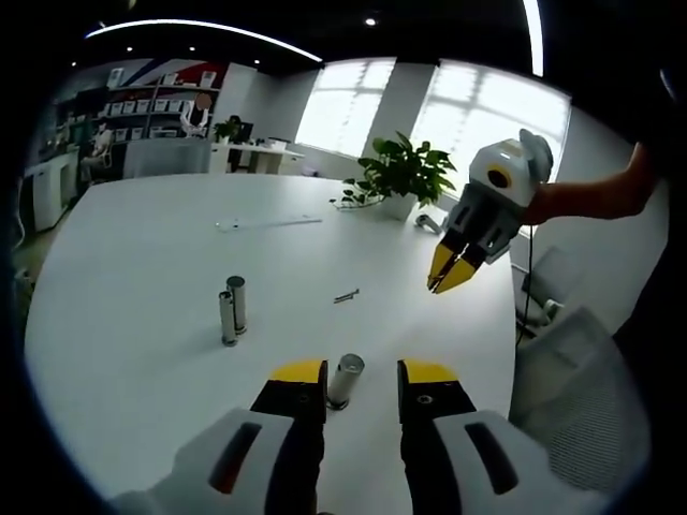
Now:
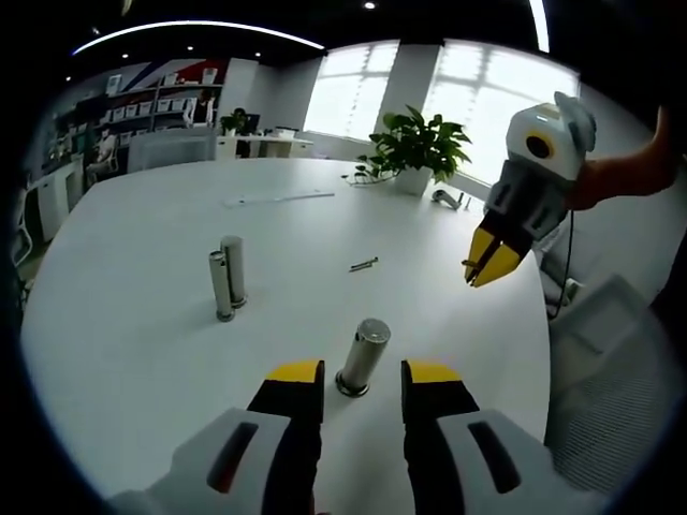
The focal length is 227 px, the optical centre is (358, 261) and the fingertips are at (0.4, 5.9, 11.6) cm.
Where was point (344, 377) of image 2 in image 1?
[328, 394]
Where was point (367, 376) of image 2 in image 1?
[346, 395]
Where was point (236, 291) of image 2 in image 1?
[239, 321]
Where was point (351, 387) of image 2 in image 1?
[334, 402]
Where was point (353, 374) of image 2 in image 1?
[336, 393]
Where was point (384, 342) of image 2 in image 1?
[359, 372]
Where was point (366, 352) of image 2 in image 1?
[346, 379]
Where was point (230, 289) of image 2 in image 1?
[234, 320]
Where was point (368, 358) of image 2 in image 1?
[347, 383]
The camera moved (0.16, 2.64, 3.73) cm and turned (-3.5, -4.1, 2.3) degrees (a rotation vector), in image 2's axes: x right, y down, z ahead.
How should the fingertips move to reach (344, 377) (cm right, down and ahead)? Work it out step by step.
Match in image 1: (328, 394)
Lens distortion: too large to triangulate
Estimated depth ≈ 14.6 cm
Right of the camera ≈ -1.1 cm
Down from the camera ≈ 8.2 cm
Offset = (right, down, depth) − fingertips = (-1.1, 8.2, 14.6) − (0.4, 5.9, 11.6) = (-1.5, 2.3, 3.0) cm
Between the fingers? no
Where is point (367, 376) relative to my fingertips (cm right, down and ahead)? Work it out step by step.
Match in image 1: (346, 395)
Lens distortion: too large to triangulate
Estimated depth ≈ 13.9 cm
Right of the camera ≈ 0.6 cm
Down from the camera ≈ 7.7 cm
Offset = (right, down, depth) − fingertips = (0.6, 7.7, 13.9) − (0.4, 5.9, 11.6) = (0.2, 1.8, 2.3) cm
Between the fingers? no
